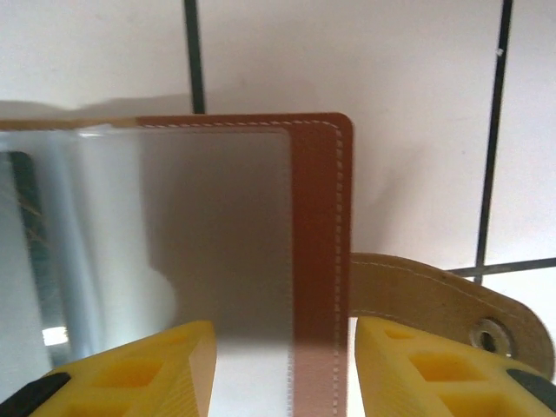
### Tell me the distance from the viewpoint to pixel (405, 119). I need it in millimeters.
approximately 112 mm

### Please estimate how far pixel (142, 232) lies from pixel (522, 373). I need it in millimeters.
approximately 92 mm

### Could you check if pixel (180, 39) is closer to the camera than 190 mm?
yes

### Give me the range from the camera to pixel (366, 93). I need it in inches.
approximately 4.3 in

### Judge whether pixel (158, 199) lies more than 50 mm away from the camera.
yes

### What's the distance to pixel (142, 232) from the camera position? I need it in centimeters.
approximately 9.6 cm

